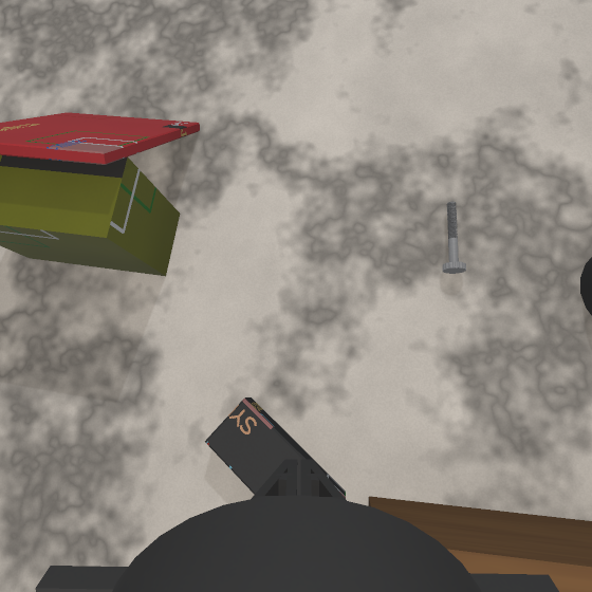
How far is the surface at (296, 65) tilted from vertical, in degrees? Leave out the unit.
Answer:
90
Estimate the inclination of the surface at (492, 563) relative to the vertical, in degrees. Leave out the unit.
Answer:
90
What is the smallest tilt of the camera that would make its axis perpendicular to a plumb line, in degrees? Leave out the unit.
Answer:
76
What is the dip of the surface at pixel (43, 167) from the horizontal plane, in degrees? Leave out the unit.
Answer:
0
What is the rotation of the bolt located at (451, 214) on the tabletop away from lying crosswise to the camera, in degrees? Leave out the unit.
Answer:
88
